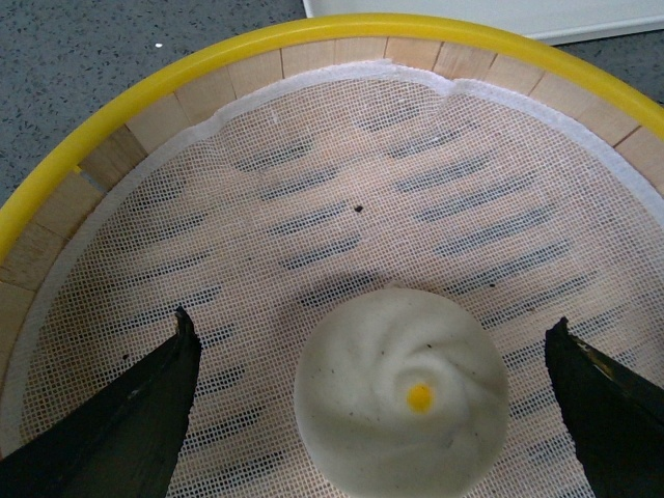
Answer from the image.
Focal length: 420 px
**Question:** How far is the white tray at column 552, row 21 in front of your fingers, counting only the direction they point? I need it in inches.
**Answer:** Around 6.6 in.

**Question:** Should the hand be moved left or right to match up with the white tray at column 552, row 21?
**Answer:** Right.

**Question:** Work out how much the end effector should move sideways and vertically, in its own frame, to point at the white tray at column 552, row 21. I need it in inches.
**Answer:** 4.2 in to the right, 2.7 in up.

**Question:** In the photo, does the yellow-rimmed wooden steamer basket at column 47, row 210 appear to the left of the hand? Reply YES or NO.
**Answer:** YES.

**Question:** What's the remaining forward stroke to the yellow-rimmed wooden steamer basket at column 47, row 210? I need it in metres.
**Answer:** Around 0.024 m.

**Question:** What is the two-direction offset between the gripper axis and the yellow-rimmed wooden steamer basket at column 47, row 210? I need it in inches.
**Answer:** 3.3 in to the left, 1.0 in up.

